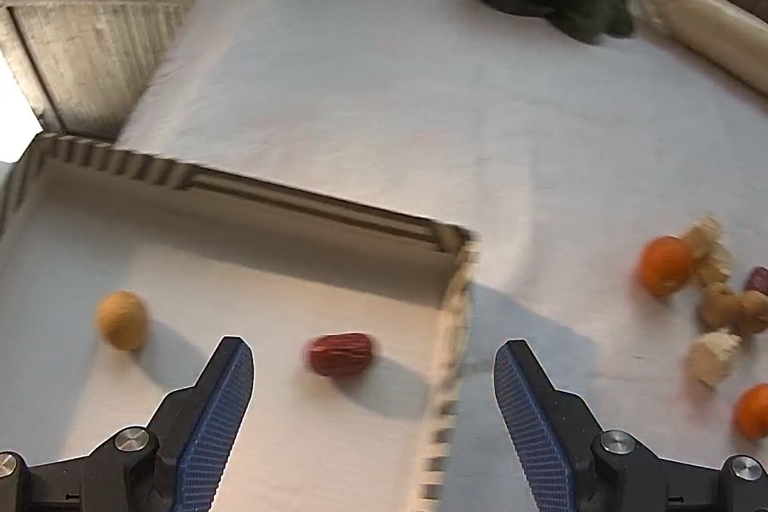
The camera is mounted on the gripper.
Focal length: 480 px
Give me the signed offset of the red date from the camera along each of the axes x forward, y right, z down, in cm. 17.8, -1.1, 4.6
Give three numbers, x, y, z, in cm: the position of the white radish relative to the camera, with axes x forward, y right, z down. 32.7, 35.4, -17.9
